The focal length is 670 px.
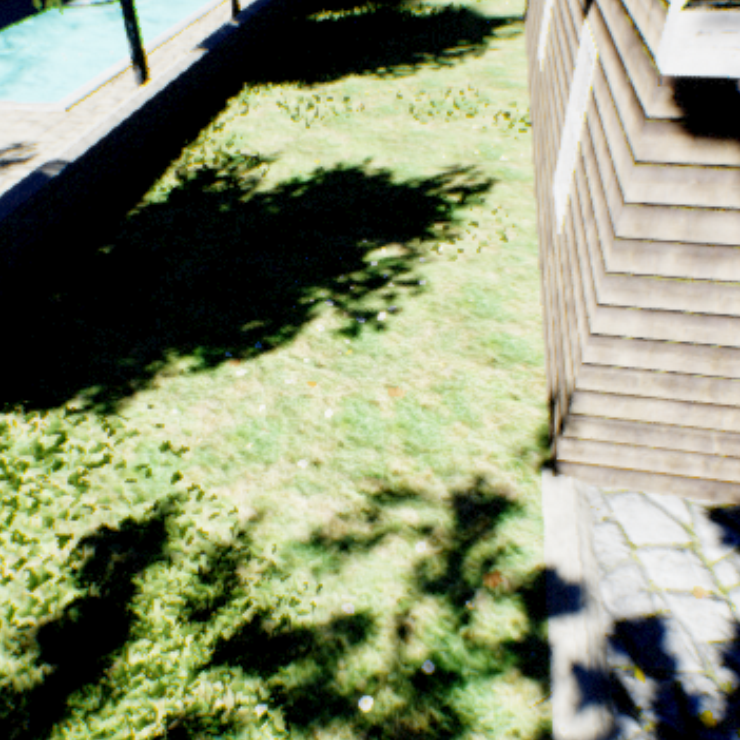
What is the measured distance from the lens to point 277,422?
18.9 feet

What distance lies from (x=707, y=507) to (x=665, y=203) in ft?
8.20

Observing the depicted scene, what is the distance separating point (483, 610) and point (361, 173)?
6835 mm

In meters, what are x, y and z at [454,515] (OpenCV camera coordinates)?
(0.61, 1.07, 5.05)

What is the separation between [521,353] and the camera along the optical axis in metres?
6.53

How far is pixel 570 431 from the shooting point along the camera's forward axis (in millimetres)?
4975

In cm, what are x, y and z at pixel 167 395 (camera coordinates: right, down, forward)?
(-185, 23, 602)

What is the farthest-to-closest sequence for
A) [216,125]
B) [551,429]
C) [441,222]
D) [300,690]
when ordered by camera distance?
1. [216,125]
2. [441,222]
3. [551,429]
4. [300,690]

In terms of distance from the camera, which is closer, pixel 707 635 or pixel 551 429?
pixel 707 635

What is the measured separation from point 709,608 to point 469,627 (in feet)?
5.12

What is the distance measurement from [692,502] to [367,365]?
287cm

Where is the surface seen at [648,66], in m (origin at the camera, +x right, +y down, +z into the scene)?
(1.44, -1.59, 3.59)

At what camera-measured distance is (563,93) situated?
23.1ft

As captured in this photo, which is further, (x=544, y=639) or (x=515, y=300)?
(x=515, y=300)

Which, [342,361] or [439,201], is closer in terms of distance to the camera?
[342,361]

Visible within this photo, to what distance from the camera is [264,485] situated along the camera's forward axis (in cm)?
523

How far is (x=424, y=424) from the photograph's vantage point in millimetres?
5771

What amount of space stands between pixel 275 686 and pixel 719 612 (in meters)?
2.86

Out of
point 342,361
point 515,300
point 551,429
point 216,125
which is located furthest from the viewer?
point 216,125

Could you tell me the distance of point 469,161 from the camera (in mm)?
9970

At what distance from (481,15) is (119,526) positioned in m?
16.2

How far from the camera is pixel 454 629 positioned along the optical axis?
172 inches

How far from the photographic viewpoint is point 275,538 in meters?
4.87
